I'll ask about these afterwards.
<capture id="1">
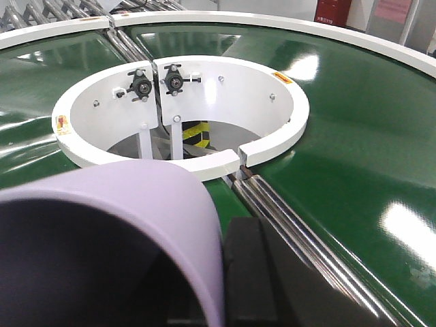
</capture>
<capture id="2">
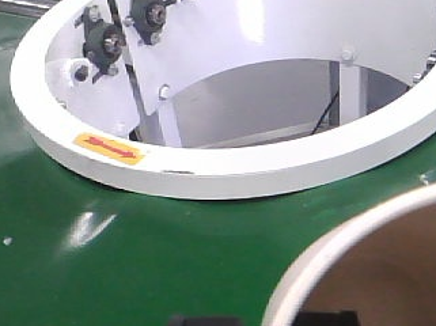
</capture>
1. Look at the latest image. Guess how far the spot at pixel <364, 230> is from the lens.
4.3 inches from the camera.
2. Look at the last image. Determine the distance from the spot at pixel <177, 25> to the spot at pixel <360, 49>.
approx 12.1 inches
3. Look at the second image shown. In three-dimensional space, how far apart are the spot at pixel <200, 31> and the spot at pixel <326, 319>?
That's roughly 40.8 inches.
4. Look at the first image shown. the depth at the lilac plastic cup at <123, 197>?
Maybe 3.5 inches.
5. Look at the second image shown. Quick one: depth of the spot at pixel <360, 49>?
The depth is 44.3 inches.
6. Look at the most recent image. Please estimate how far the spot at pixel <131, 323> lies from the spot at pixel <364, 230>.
About 18.1 inches apart.
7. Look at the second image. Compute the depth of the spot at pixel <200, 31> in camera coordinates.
Depth: 44.2 inches.
